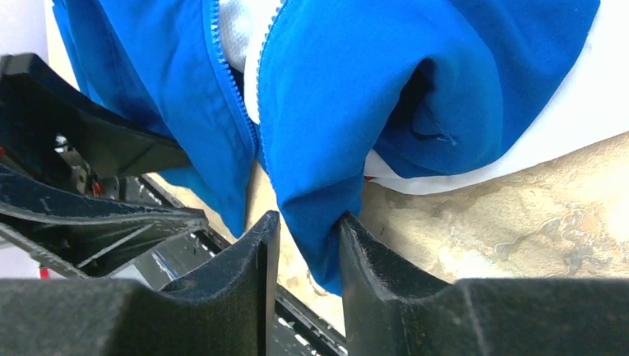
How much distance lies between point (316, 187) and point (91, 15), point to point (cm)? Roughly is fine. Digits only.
22
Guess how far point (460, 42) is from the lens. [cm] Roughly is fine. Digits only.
9
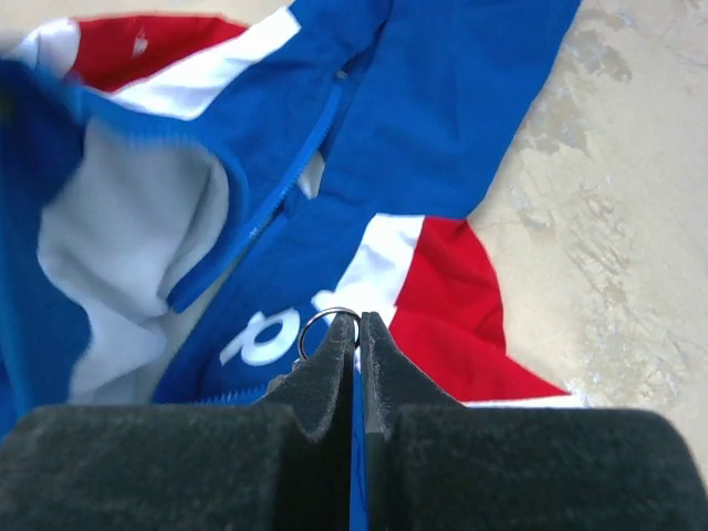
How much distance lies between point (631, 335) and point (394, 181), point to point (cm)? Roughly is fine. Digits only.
21
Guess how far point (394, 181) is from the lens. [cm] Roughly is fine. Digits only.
33
